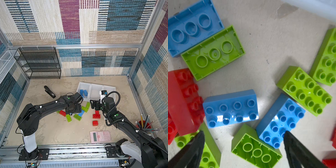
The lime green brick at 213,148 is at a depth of 131 millimetres.
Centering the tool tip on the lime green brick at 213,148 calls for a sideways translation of 41 millimetres to the left.
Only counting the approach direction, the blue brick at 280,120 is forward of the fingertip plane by 22 millimetres.
